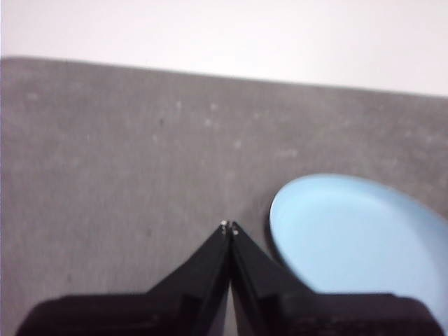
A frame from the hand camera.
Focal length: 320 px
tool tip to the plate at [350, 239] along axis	18 centimeters
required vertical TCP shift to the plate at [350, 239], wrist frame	down by 12 centimeters
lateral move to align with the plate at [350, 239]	right by 13 centimeters
